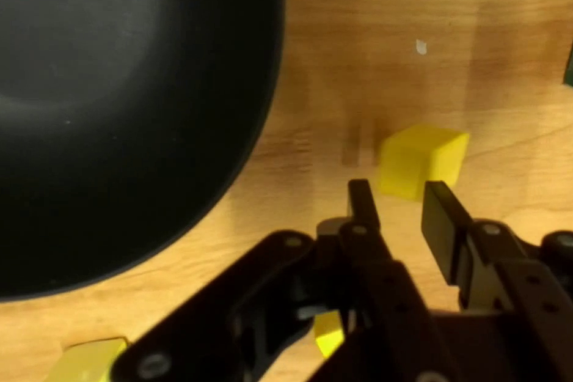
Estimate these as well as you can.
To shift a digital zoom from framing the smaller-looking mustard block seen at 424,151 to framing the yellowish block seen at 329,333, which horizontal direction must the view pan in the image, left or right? left
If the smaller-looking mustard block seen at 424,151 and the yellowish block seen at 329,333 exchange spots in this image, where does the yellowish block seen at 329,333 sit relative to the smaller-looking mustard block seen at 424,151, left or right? right
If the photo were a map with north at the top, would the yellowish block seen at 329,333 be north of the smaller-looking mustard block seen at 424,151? no
